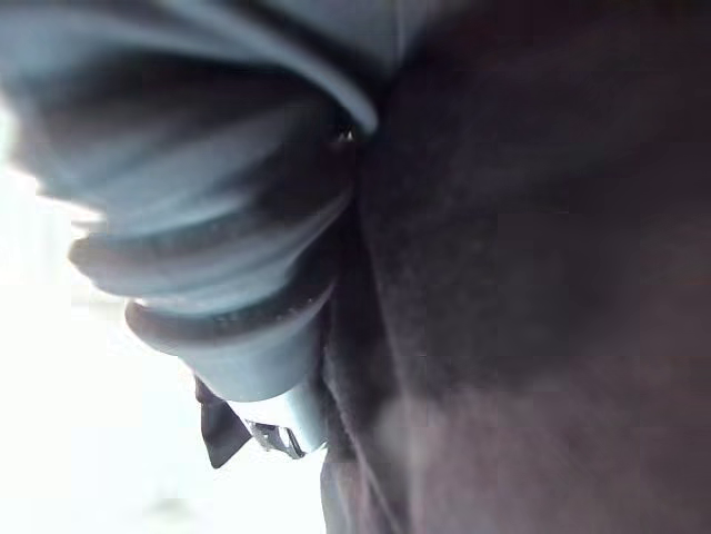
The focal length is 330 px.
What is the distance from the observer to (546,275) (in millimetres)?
51

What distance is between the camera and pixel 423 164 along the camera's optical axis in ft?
0.208

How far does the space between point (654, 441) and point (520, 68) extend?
57 mm

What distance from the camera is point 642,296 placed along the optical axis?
0.063 m

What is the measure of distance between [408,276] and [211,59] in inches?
1.88

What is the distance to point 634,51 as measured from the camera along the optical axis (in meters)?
0.063

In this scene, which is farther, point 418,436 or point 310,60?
point 418,436

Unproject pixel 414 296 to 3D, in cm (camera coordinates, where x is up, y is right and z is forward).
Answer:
(-0.3, 1.4, 6.7)

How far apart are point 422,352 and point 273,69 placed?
0.054 meters

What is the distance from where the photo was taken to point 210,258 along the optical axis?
5.5 cm

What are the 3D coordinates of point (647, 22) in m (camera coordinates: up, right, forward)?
(0.050, 0.058, 0.063)

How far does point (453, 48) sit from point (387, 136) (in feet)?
0.061

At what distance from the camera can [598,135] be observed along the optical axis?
4.8 cm

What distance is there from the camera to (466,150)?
0.189 ft

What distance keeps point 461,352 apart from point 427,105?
0.149 ft

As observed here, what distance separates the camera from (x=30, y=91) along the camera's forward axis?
0.040m

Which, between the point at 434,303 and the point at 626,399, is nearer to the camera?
the point at 626,399

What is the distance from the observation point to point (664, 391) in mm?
41

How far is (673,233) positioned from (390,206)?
0.146ft

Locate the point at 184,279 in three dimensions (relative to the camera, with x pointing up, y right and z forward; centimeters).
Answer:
(0.0, -2.8, 5.8)
